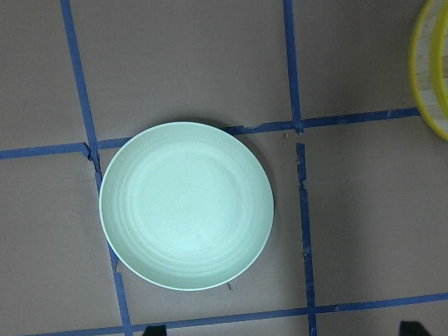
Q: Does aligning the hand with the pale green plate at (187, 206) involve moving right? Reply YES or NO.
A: NO.
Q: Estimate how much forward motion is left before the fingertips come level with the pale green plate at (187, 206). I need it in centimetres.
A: 29.9 centimetres forward.
